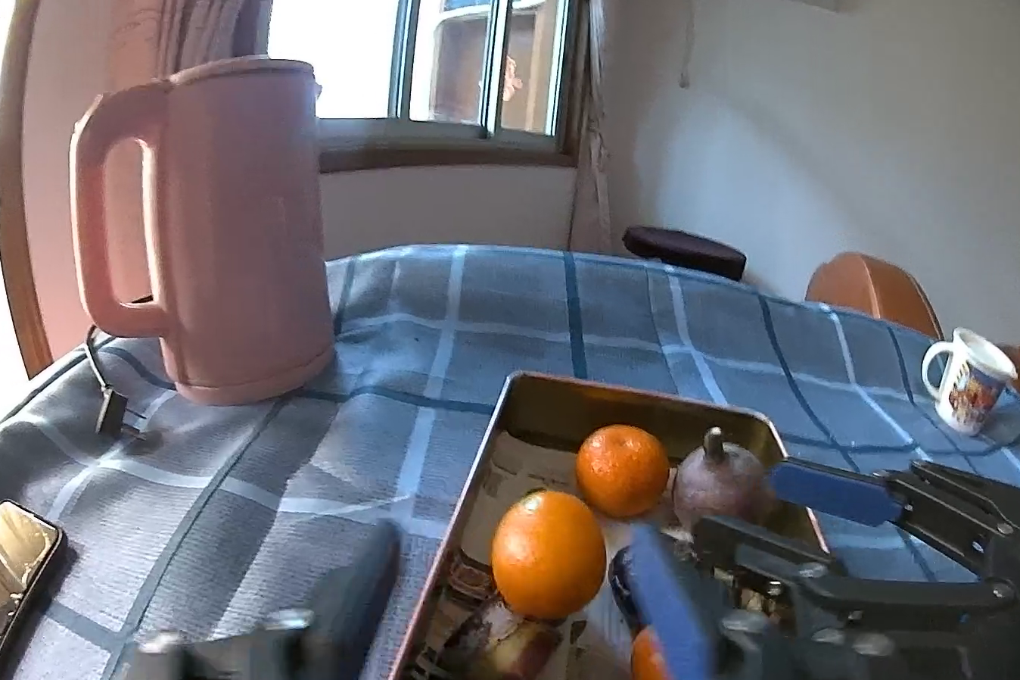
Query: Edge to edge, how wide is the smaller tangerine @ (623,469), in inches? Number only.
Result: 1.8
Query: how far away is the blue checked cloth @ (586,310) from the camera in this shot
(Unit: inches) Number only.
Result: 15.5
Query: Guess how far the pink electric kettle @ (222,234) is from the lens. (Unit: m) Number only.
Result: 0.231
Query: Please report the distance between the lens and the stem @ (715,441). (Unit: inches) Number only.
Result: 7.6
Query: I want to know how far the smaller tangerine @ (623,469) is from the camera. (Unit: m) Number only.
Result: 0.210
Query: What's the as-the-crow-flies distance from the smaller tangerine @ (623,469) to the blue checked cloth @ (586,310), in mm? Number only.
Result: 217
